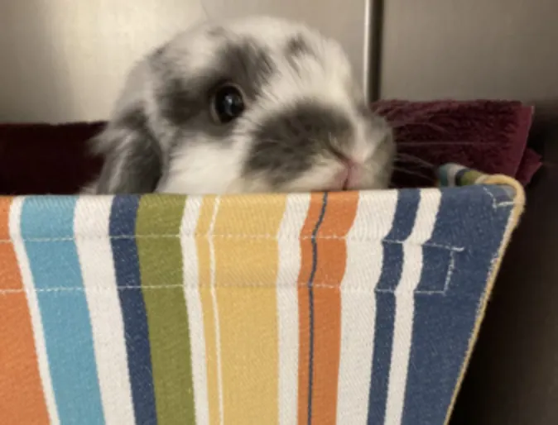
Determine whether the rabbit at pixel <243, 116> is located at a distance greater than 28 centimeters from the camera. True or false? True.
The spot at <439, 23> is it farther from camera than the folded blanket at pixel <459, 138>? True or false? True.
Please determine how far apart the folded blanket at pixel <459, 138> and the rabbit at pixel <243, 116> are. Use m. My estimate is 0.097 meters.
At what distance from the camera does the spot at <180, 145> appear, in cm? Around 40.2 centimeters.
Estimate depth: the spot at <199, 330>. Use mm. The spot at <199, 330> sits about 317 millimeters away.
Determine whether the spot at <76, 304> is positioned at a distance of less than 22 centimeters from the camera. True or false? False.
